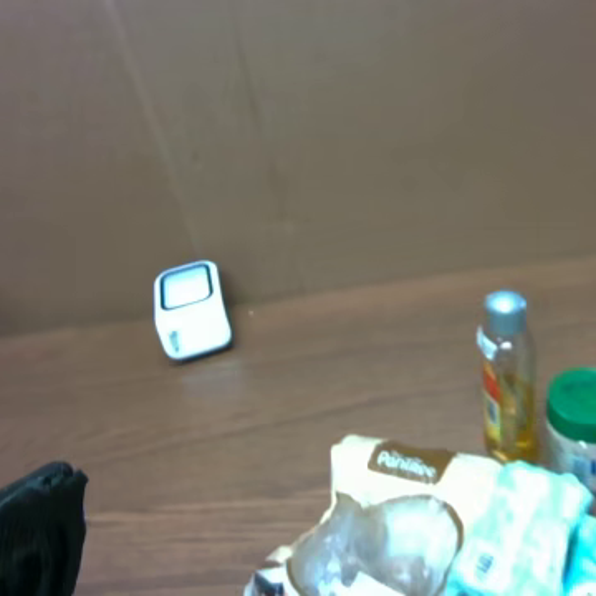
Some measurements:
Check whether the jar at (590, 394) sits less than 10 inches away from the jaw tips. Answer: Nope.
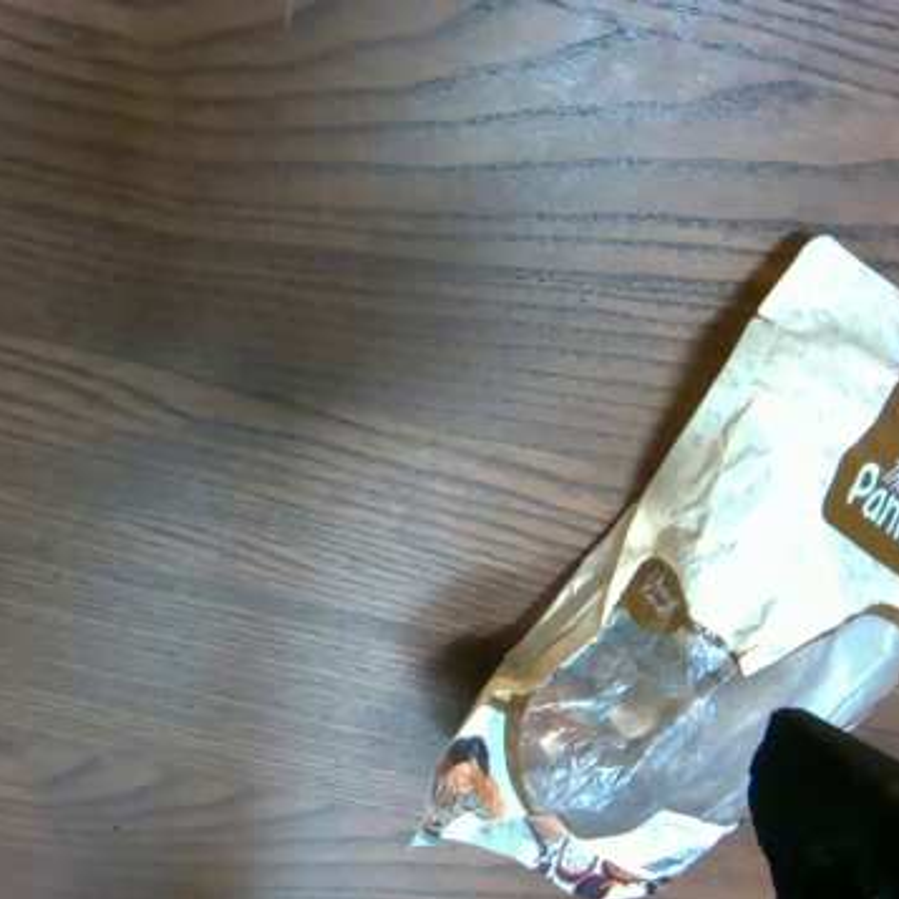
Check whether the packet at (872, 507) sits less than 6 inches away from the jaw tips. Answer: Nope.
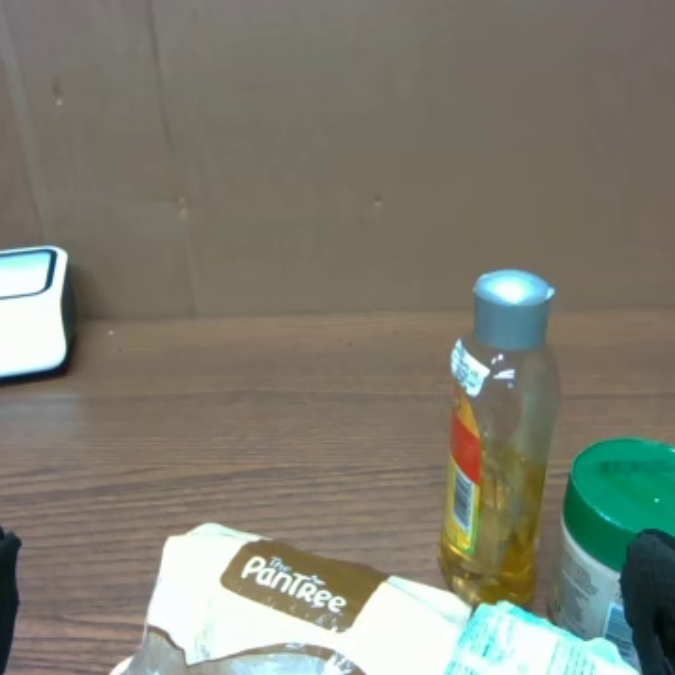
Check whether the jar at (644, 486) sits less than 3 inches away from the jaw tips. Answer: Nope.
